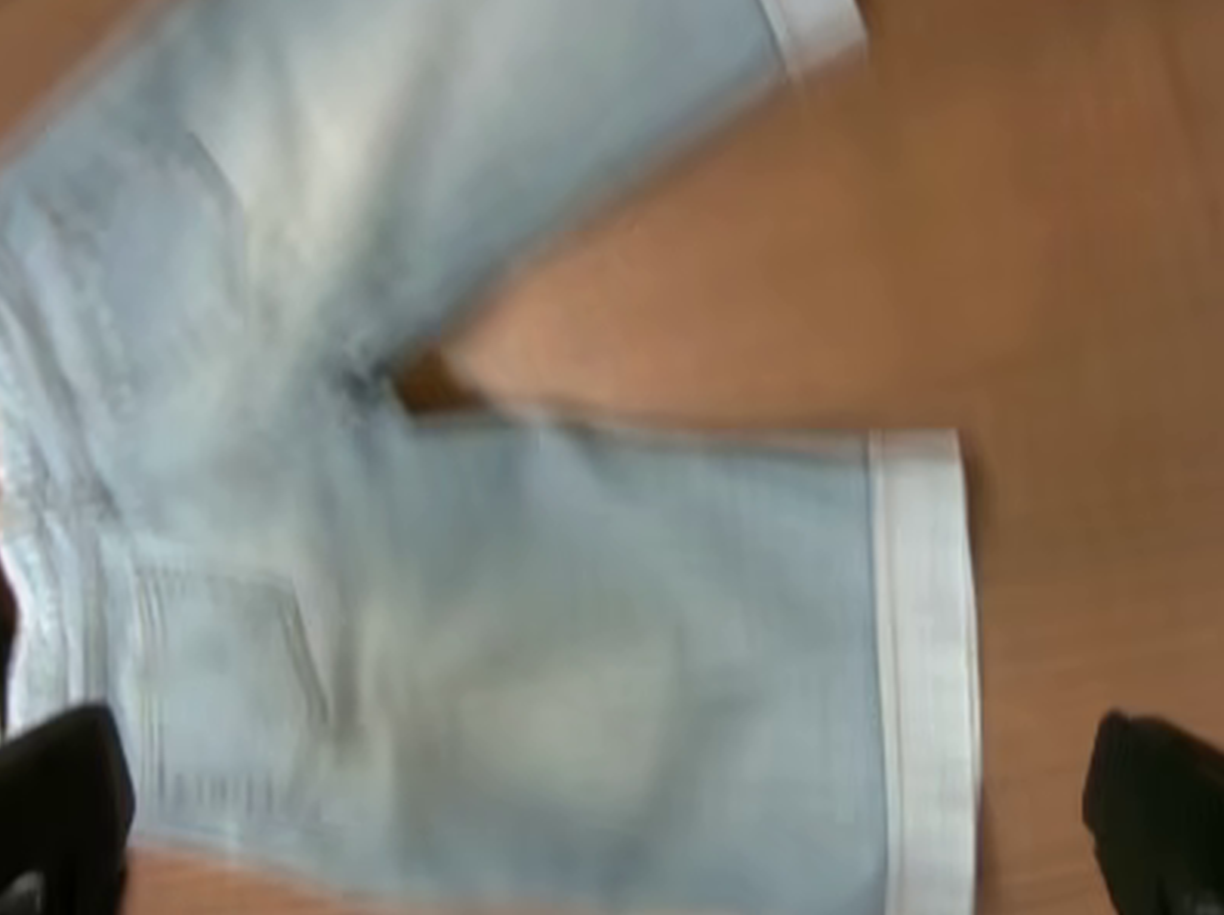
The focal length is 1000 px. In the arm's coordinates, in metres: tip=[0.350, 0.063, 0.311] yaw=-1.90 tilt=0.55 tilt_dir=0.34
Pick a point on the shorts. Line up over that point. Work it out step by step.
Shorts: at (519, 663)
Going straight down, the gripper lands at: (920, 472)
Error right in the image ≈ -0.180 m
Error up in the image ≈ -0.097 m
Image right, in the arm's axes = (cos(yaw), sin(yaw)) = (cos(-1.90), sin(-1.90)) = (-0.323, -0.946)
Image up, in the arm's axes = (-sin(yaw), cos(yaw)) = (0.946, -0.323)
Move = error right × image right + error up × image up = -0.180 × (-0.323, -0.946) + (-0.097) × (0.946, -0.323) = (-0.034, 0.202) m
New position = tip + move = (0.350, 0.063) + (-0.034, 0.202) = (0.316, 0.265) m
Distance to move = √((-0.034)² + 0.202²) = 0.205 m
Lined up before moving (within 0.02 m)? 0.205 ≥ 0.02, so no
